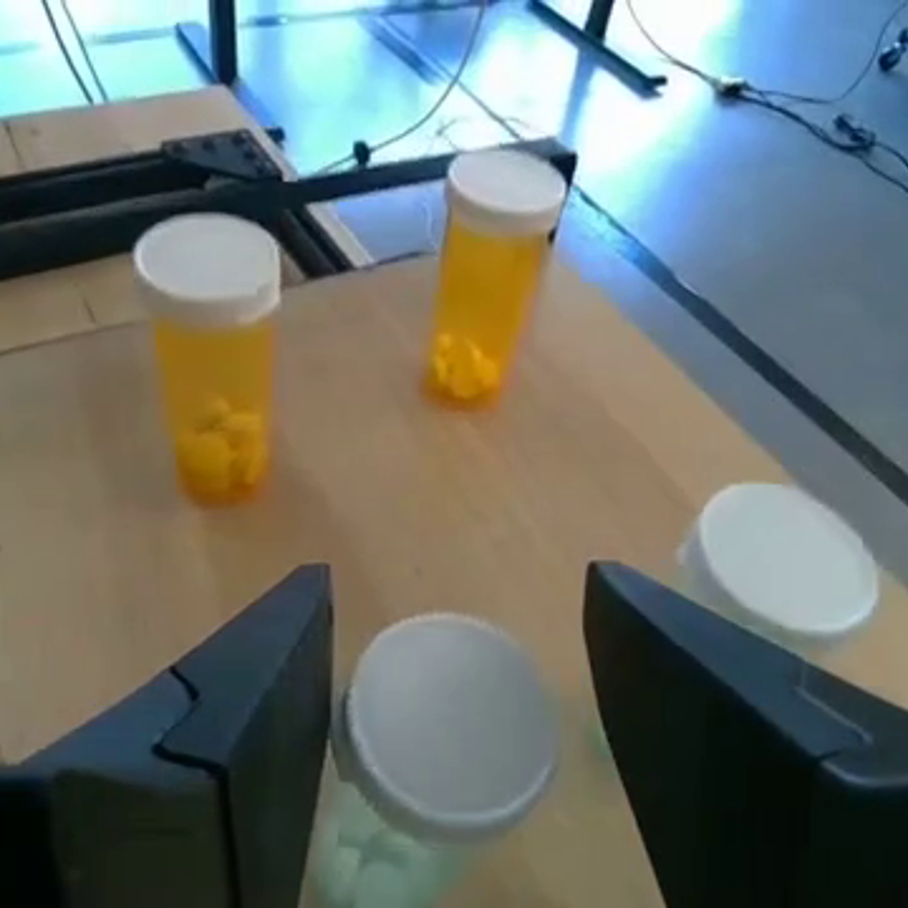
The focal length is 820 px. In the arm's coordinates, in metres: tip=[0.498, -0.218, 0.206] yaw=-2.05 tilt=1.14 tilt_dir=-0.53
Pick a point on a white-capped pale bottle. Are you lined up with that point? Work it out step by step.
White-capped pale bottle: at (440, 727)
Spot straight below the gripper: (420, 780)
Offset right in the picture ≈ -0.006 m (measured parallel to the ground, though from here the point appears right of the landing spot)
Offset up in the picture ≈ -0.021 m (measured parallel to the ground, though from here the point appears above the landing spot)
Picture right, in the arm's axes = (cos(yaw), sin(yaw)) = (cos(-2.05), sin(-2.05)) = (-0.461, -0.887)
Picture up, in the arm's axes = (-sin(yaw), cos(yaw)) = (0.887, -0.461)
Move = offset right * picture right + offset up * picture up = -0.006 * (-0.461, -0.887) + (-0.021) * (0.887, -0.461) = (-0.016, 0.015) m
Goal = tip + move = (0.498, -0.218) + (-0.016, 0.015) = (0.482, -0.203) m
Distance to move = sqrt((-0.016)^2 + 0.015^2) = 0.022 m
Lined up (within 0.02 m)? 0.022 >= 0.02, so no
